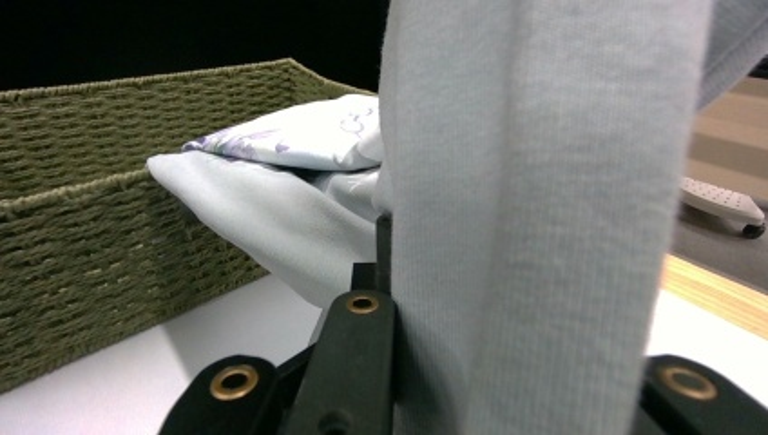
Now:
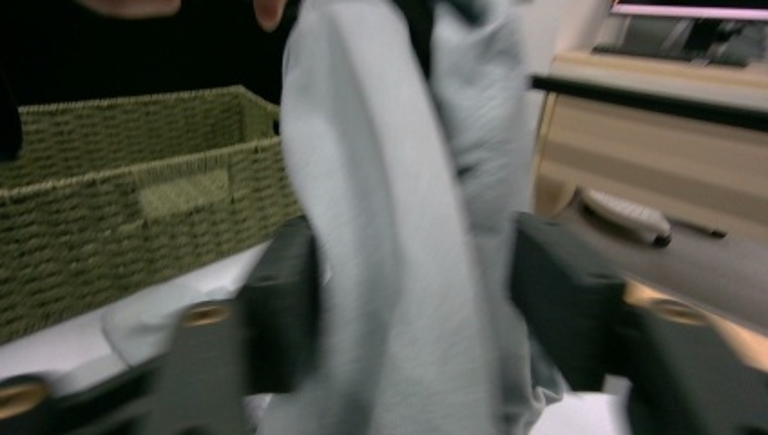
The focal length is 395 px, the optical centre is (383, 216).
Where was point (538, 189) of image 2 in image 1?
hidden
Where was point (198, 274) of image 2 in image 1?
[248, 291]
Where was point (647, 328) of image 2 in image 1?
on the gripper
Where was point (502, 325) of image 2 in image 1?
out of view
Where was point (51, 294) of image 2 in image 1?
[74, 324]
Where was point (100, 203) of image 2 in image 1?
[127, 212]
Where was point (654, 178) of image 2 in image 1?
[760, 161]
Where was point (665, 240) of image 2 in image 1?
[757, 229]
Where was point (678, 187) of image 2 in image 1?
out of view
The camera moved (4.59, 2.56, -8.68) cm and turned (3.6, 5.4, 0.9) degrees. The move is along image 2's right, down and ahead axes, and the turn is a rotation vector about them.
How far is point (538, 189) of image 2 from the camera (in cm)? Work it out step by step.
Same point in image 1: hidden, so can't triangulate
Depth ≈ 156.6 cm
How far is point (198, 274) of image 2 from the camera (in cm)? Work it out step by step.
Same point in image 1: (248, 291)
Lens distortion: small
Corrected for the turn = (248, 291) rotated by (-3.6, -5.4, -0.9) degrees = (204, 323)
Disparity in y = 323 − 274 = 49 px
Pixels from centre = 323 − 216 = 107 px
Depth = (focal length × move down − pixels from centre × move ahead) ÷ disparity = (395 × 2.56 − 107 × (-8.68)) ÷ 49 = (1011.2 − (-928.76)) ÷ 49 = 1939.96 ÷ 49 = 39.6 cm
